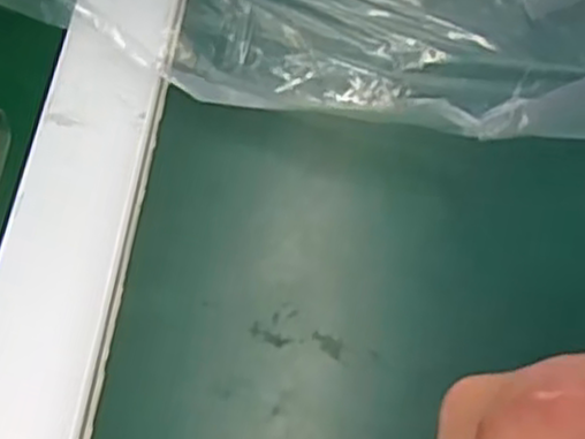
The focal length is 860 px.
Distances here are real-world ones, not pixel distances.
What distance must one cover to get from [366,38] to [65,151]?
4.88 inches

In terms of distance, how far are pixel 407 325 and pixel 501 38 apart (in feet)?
0.44

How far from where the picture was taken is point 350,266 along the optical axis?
0.944 ft

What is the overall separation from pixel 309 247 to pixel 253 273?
0.02 metres

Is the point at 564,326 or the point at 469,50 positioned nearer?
the point at 564,326

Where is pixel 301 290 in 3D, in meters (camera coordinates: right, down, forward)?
(0.003, 0.023, 0.280)

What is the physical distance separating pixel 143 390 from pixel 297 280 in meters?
0.06

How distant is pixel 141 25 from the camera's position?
330 mm

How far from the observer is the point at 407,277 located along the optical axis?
28.8 cm

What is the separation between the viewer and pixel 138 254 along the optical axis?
11.07 inches

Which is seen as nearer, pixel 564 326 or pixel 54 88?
pixel 564 326

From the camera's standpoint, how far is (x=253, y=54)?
327 millimetres

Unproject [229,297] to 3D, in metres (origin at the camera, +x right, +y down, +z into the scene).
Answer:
(-0.020, 0.025, 0.276)

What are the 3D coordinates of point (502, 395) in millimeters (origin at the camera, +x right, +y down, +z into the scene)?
(45, 38, 184)

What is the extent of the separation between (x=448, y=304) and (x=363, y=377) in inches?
1.59

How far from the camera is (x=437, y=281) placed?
28.9 cm

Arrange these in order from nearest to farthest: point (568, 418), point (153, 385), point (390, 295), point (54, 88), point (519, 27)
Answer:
point (568, 418) < point (153, 385) < point (390, 295) < point (54, 88) < point (519, 27)

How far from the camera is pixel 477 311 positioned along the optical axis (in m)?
0.28

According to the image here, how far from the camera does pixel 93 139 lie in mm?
302

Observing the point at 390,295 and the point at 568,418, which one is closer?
the point at 568,418

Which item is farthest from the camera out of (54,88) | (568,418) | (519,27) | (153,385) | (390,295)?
(519,27)

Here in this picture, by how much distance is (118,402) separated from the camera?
253 millimetres

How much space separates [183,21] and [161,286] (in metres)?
0.12
